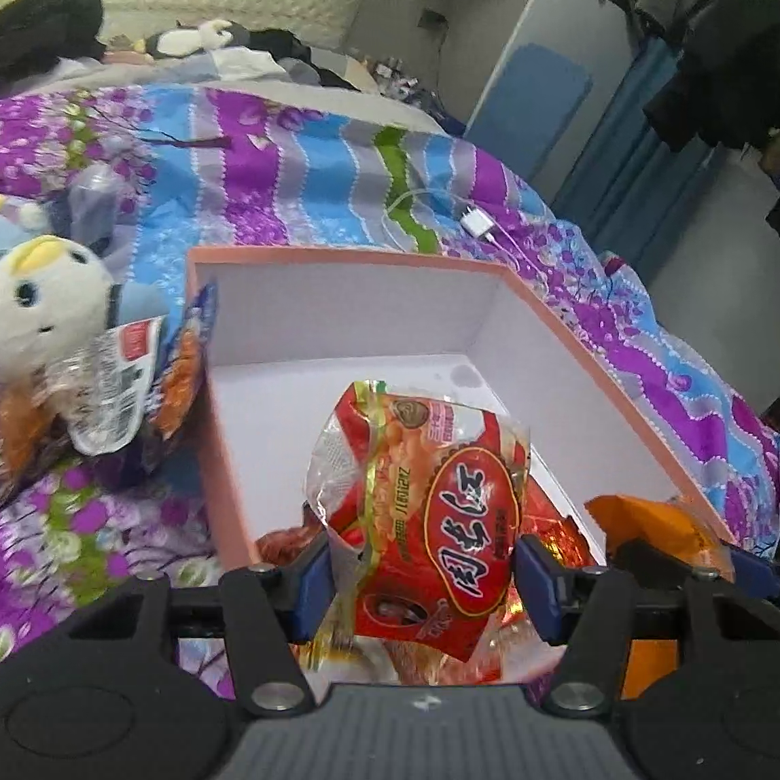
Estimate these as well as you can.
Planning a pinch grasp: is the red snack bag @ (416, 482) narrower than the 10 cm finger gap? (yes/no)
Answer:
yes
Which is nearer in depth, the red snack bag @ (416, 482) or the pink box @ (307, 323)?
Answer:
the red snack bag
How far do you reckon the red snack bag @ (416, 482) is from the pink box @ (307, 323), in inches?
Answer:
12.8 in
